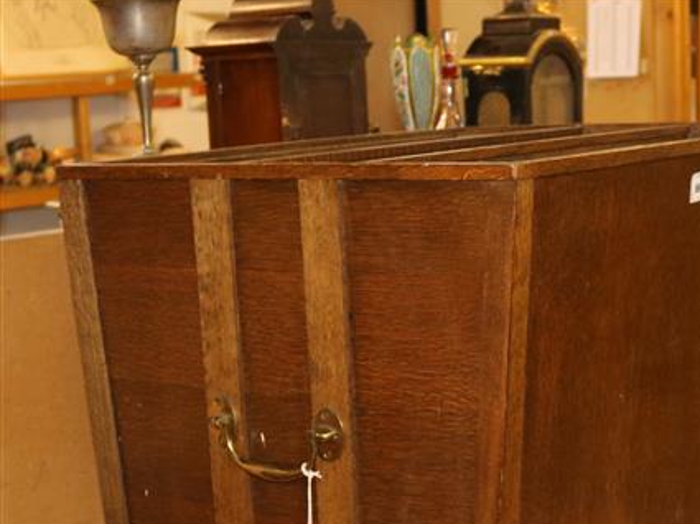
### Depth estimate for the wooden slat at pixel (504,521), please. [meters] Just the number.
2.19

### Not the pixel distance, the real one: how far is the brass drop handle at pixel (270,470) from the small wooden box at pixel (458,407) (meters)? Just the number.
0.23

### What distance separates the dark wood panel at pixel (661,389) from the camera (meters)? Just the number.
2.41

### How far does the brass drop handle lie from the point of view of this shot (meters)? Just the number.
2.31

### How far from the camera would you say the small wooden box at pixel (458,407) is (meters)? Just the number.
2.19

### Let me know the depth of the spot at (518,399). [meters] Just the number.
2.17

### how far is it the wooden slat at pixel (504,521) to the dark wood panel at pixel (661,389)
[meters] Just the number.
0.30

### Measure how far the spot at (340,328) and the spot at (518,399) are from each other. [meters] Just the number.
0.19

